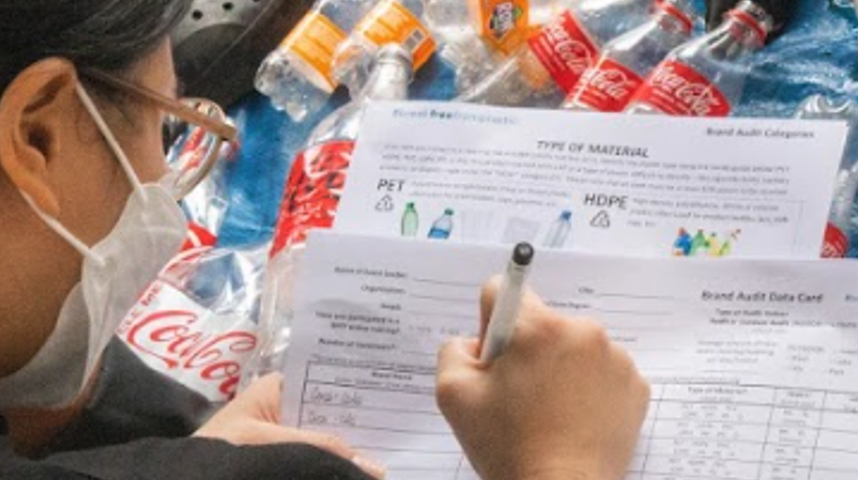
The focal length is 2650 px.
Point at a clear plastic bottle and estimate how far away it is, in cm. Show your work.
Location: (319, 199)
Edge pixels: (256, 371), (385, 48)
Span in the image = sqrt((385 - 256)^2 + (371 - 48)^2) = 348 px
Physical span: about 22.2 cm
Distance = focal length * physical span / span in the image = 2650 * 22.2 / 348 = 169.1 cm
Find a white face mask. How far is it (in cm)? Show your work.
Location: (96, 290)
Edge pixels: (39, 407), (149, 185)
Span in the image = sqrt((149 - 39)^2 + (407 - 185)^2) = 248 px
Physical span: about 10.0 cm
Distance = focal length * physical span / span in the image = 2650 * 10.0 / 248 = 106.9 cm
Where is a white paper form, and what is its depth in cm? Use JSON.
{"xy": [711, 462], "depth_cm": 111.4}
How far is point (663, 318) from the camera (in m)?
1.155
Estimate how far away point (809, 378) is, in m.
1.117
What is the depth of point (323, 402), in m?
1.191
